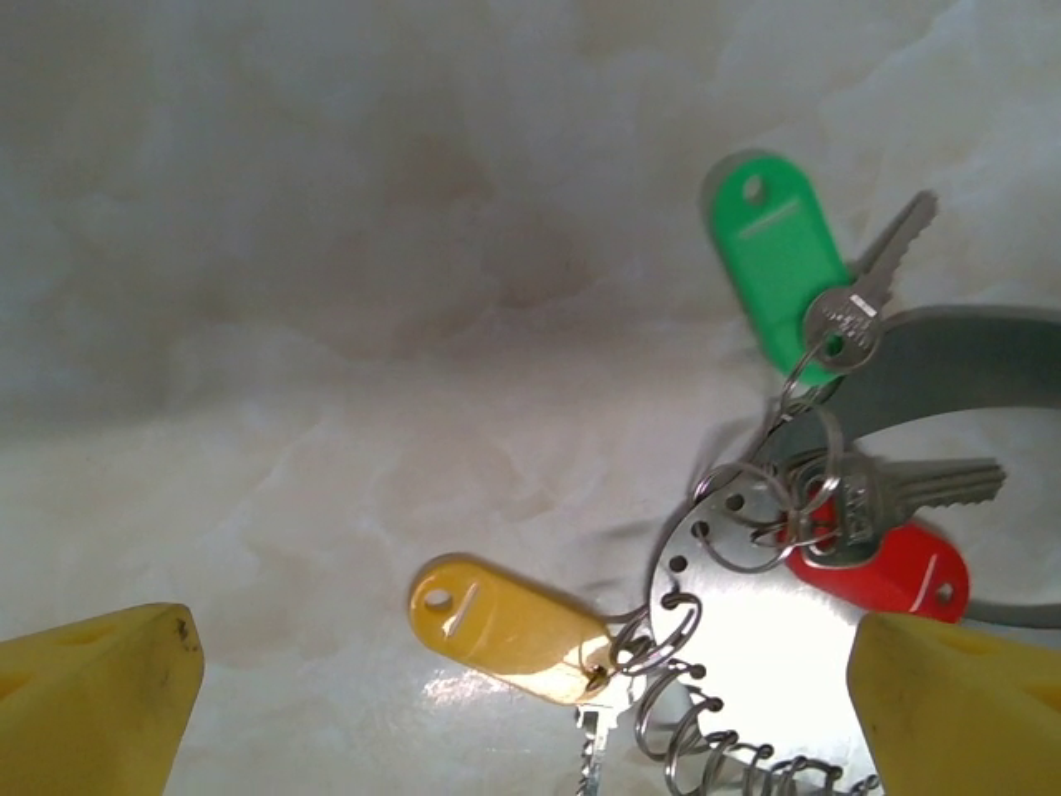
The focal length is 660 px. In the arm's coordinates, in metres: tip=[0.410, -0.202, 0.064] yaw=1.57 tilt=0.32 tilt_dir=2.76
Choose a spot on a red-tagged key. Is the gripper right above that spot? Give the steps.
Red-tagged key: pixel (919, 576)
Going straight down, the gripper lands at: (497, 525)
Gap right in the picture: about 0.095 m
Gap up in the picture: about -0.013 m
Picture right, in the arm's axes = (cos(yaw), sin(yaw)) = (cos(1.57), sin(1.57)) = (0.001, 1.000)
Picture up, in the arm's axes = (-sin(yaw), cos(yaw)) = (-1.000, 0.001)
Move = gap right * picture right + gap up * picture up = 0.095 * (0.001, 1.000) + (-0.013) * (-1.000, 0.001) = (0.013, 0.095) m
New position = tip + move = (0.410, -0.202) + (0.013, 0.095) = (0.423, -0.107) m
Length of the move = sqrt(0.013^2 + 0.095^2) = 0.096 m
Lined up (within 0.02 m)? 0.096 >= 0.02, so no
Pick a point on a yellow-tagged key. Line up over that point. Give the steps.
Yellow-tagged key: pixel (488, 621)
Going straight down, the gripper lands at: (497, 525)
Gap right in the picture: about -0.003 m
Gap up in the picture: about -0.021 m
Picture right, in the arm's axes = (cos(yaw), sin(yaw)) = (cos(1.57), sin(1.57)) = (0.001, 1.000)
Picture up, in the arm's axes = (-sin(yaw), cos(yaw)) = (-1.000, 0.001)
Move = gap right * picture right + gap up * picture up = -0.003 * (0.001, 1.000) + (-0.021) * (-1.000, 0.001) = (0.021, -0.003) m
New position = tip + move = (0.410, -0.202) + (0.021, -0.003) = (0.431, -0.205) m
Length of the move = sqrt(0.021^2 + (-0.003)^2) = 0.021 m
Lined up to begin with (within 0.02 m)? 0.021 >= 0.02, so no
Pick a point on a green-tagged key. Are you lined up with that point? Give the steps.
Green-tagged key: pixel (768, 228)
Going straight down, the gripper lands at: (497, 525)
Gap right in the picture: about 0.055 m
Gap up in the picture: about 0.063 m
Picture right, in the arm's axes = (cos(yaw), sin(yaw)) = (cos(1.57), sin(1.57)) = (0.001, 1.000)
Picture up, in the arm's axes = (-sin(yaw), cos(yaw)) = (-1.000, 0.001)
Move = gap right * picture right + gap up * picture up = 0.055 * (0.001, 1.000) + 0.063 * (-1.000, 0.001) = (-0.063, 0.055) m
New position = tip + move = (0.410, -0.202) + (-0.063, 0.055) = (0.347, -0.147) m
Length of the move = sqrt((-0.063)^2 + 0.055^2) = 0.084 m
Lined up (within 0.02 m)? 0.084 >= 0.02, so no
